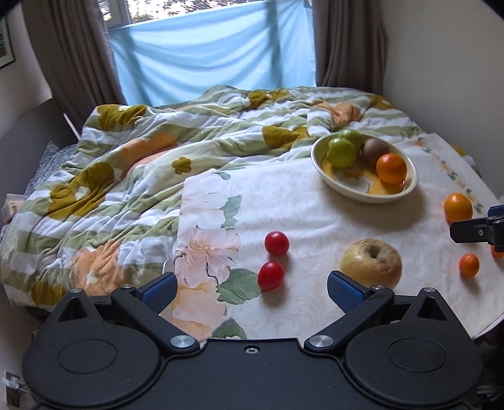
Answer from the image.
Before I do anything, I need to know how wide the red tomato near <275, 241> is. Tell me briefly.
0.030 meters or so.
closer to camera: the red tomato near <275, 241> or the smaller green fruit near <342, 154>? Answer in a sentence.
The red tomato is closer.
how far is the red tomato near <275, 241> from the bowl near <354, 183> in real life
Tell me briefly.
About 0.182 meters apart.
